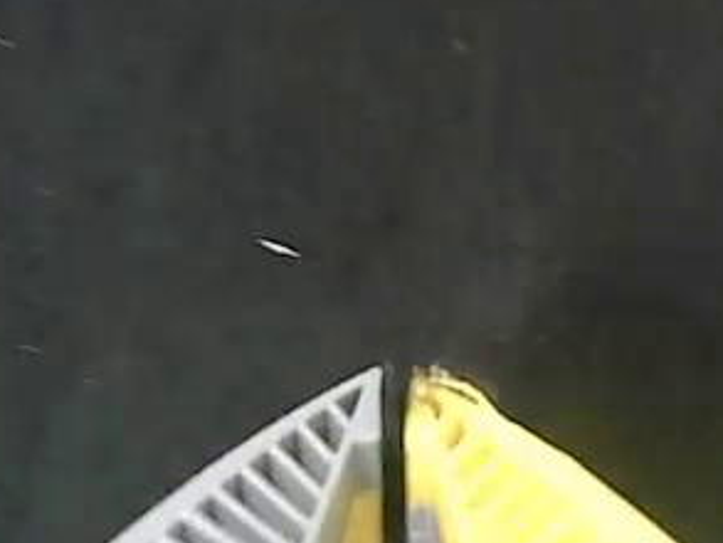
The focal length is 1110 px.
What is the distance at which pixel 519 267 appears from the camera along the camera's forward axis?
183 millimetres

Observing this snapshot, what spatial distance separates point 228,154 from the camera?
0.20m

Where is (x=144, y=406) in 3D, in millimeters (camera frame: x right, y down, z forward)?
(-36, 22, 191)

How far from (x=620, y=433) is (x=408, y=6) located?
3.24 inches

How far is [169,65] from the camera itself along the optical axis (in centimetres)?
20.2

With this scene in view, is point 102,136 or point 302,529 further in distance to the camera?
point 102,136

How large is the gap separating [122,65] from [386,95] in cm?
4.8

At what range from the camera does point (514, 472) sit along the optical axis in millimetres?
117

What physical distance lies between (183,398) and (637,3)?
102 millimetres

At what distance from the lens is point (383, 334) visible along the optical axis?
185 mm

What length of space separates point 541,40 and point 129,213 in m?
0.08

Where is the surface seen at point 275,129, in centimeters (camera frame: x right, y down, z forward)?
(-1.5, -2.5, 19.6)

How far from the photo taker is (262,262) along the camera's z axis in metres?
0.19

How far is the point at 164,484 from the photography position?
7.41 inches

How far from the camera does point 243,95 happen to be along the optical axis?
0.651ft

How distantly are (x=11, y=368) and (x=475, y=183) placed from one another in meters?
0.09

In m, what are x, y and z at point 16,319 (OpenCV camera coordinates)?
(-0.059, 0.008, 0.199)

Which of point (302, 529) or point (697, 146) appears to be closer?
point (302, 529)

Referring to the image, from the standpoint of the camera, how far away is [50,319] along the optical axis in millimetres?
197

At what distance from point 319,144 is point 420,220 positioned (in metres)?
0.02
